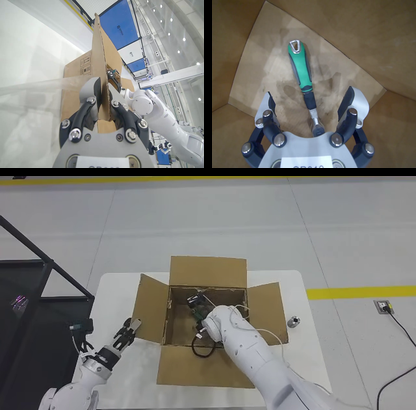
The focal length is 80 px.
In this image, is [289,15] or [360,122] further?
[289,15]

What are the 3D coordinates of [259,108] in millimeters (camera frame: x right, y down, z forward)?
(-60, 28, 89)

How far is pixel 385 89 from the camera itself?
0.160 m

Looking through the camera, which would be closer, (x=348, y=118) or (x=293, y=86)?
(x=348, y=118)

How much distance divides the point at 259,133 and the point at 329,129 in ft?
0.554

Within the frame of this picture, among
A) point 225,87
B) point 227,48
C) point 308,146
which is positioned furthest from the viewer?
point 225,87

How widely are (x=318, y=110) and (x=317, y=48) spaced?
13.3cm

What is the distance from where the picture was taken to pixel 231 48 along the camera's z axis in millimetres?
120

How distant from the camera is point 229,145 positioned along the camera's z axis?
0.371 ft

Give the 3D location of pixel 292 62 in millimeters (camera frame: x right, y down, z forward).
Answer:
(-30, -35, 124)

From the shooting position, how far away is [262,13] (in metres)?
0.126

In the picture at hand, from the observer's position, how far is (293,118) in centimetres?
18.6

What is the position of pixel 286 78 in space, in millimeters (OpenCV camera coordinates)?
(-51, -12, 158)

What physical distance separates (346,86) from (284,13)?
179 mm

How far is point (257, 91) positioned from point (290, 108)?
82mm

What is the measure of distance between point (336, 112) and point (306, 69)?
12.5 centimetres

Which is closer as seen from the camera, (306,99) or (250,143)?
(250,143)

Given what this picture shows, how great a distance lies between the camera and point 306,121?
0.187 m

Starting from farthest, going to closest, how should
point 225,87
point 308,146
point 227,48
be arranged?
1. point 225,87
2. point 227,48
3. point 308,146

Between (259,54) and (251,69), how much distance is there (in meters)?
0.037

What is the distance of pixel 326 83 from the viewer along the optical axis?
0.158 m

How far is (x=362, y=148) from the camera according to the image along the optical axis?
0.061 metres

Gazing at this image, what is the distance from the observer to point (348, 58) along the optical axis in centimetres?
14.4
